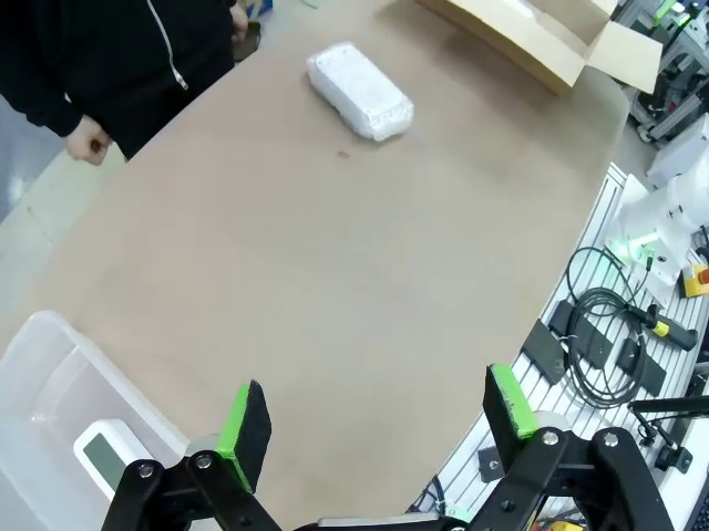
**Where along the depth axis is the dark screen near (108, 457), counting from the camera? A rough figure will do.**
36 cm

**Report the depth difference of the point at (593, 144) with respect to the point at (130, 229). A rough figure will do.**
13 cm

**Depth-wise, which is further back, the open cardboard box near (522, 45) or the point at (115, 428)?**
The open cardboard box near (522, 45)

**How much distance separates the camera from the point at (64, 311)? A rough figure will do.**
45 cm

